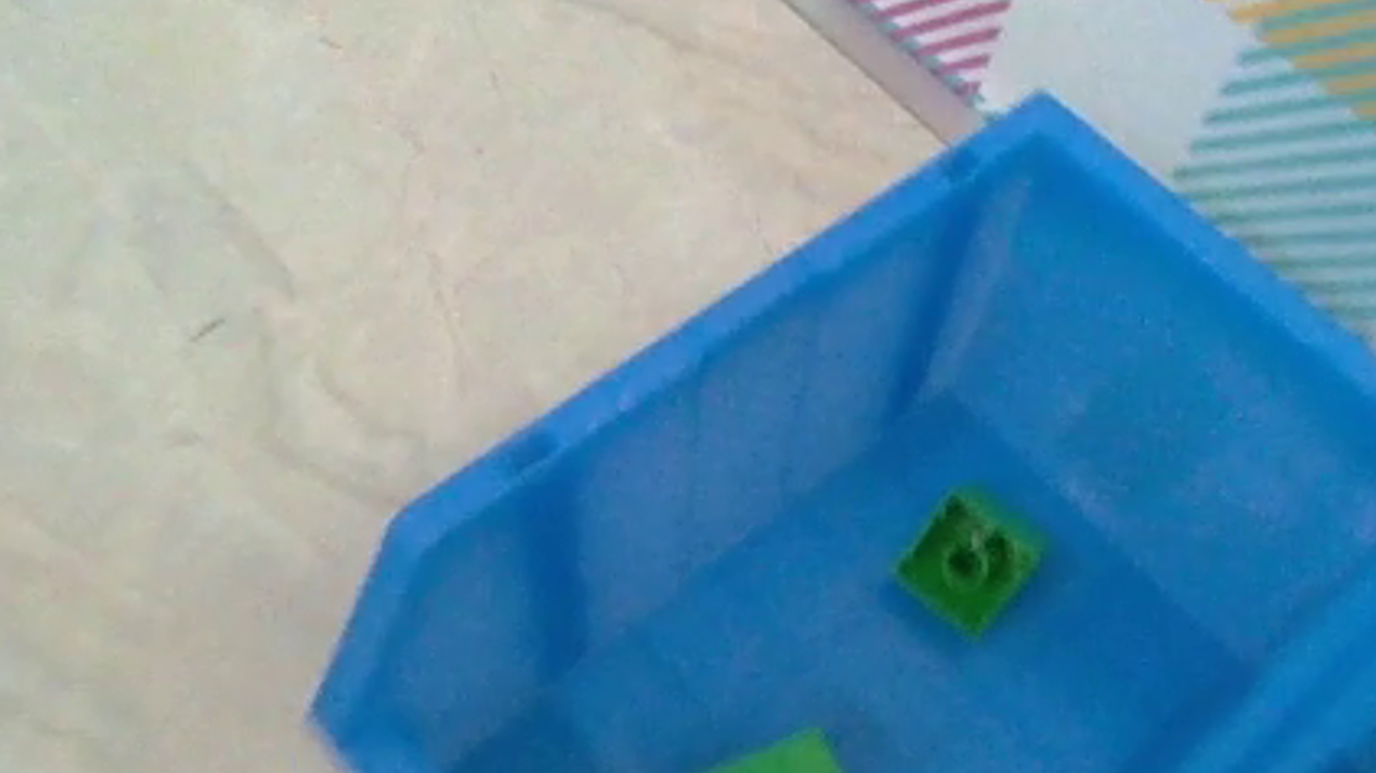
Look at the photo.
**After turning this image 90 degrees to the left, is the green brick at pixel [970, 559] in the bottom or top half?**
top

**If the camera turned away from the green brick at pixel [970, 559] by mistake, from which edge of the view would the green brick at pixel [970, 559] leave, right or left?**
right

